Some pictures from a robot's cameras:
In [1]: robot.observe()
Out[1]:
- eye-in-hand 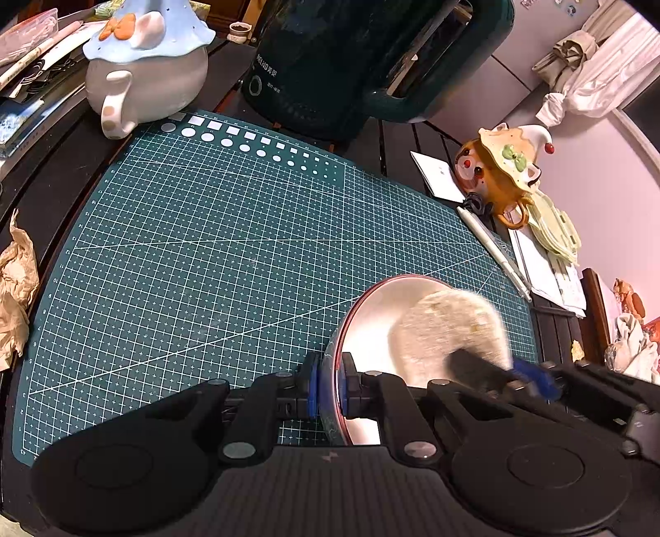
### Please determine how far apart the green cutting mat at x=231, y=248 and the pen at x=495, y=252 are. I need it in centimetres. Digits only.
28.6

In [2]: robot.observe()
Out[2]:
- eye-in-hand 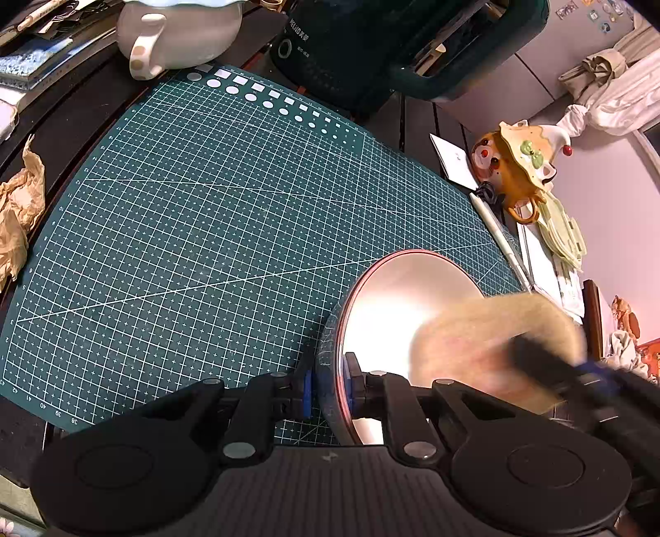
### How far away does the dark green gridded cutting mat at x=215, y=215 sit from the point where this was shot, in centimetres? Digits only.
16.8

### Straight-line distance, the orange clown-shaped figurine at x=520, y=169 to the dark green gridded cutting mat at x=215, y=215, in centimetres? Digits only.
33.5

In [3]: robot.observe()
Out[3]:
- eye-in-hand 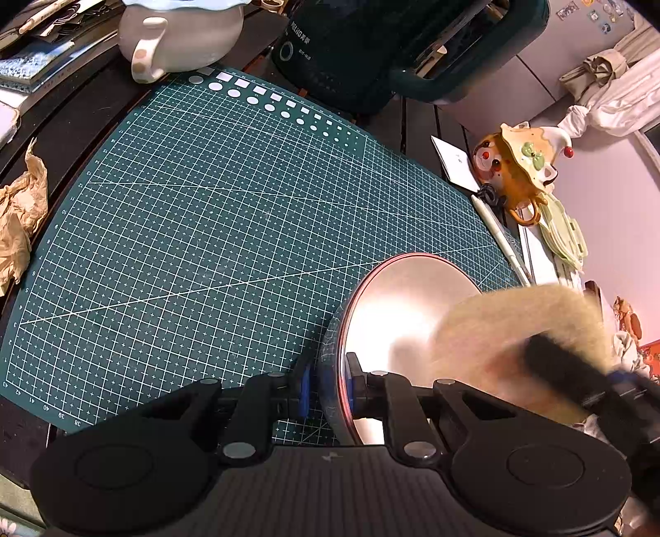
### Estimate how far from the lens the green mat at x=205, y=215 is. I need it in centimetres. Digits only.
16.7

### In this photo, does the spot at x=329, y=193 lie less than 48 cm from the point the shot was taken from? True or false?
true

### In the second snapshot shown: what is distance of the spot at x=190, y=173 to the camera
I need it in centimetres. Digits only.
16.8

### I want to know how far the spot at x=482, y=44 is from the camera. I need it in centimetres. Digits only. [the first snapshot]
14.7

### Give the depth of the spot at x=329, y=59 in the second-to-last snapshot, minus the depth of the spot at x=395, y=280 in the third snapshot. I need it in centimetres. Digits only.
7.8

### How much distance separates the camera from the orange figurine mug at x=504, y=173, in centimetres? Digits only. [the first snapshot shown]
30.5

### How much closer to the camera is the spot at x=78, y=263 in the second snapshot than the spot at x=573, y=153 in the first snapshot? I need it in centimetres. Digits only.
88.9

